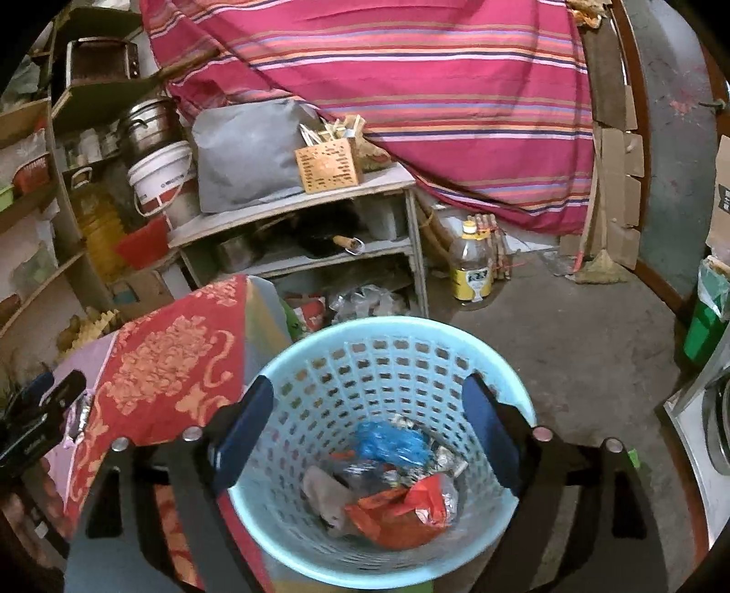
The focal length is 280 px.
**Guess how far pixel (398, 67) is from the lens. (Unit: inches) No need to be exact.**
29in.

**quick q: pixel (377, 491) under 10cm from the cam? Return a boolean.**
False

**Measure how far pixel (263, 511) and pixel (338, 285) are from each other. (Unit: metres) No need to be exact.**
Around 0.91m.

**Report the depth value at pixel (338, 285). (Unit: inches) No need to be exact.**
41in, roughly.

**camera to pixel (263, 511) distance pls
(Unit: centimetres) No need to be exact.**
The depth is 16cm.

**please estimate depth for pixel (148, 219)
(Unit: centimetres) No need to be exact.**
Maybe 84cm.

